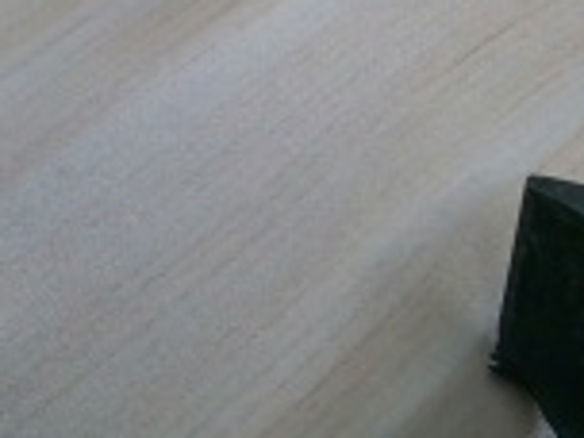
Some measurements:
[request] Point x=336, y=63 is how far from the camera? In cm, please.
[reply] 13.3
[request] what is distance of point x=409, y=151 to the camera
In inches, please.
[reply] 5.1
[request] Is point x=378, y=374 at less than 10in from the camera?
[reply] yes
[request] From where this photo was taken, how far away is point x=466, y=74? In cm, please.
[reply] 13.7
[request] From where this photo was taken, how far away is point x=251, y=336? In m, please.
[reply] 0.114
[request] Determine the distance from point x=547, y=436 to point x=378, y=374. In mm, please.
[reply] 22
